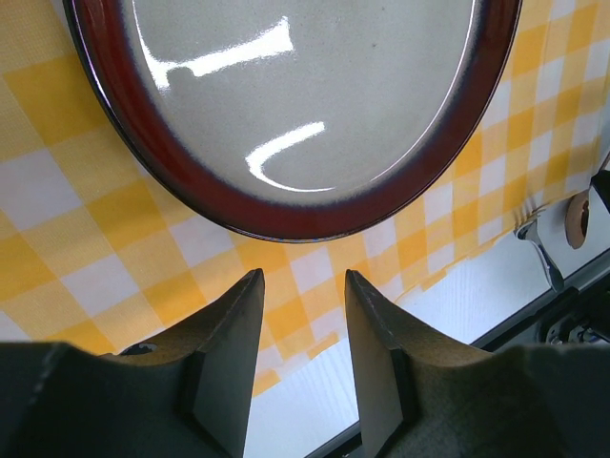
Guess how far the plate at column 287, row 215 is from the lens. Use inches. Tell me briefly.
7.4 in, roughly.
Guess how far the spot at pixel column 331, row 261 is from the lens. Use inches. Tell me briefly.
9.1 in, roughly.
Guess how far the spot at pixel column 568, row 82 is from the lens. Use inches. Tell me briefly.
10.3 in, roughly.
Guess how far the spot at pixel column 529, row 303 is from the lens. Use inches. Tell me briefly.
16.0 in, roughly.
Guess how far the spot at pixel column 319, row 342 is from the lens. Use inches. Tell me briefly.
10.1 in, roughly.
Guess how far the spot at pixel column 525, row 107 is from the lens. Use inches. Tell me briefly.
9.9 in, roughly.
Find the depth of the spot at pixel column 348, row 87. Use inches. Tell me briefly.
The spot at pixel column 348, row 87 sits about 7.0 in away.
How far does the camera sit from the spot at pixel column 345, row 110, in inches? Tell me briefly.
7.2 in, roughly.
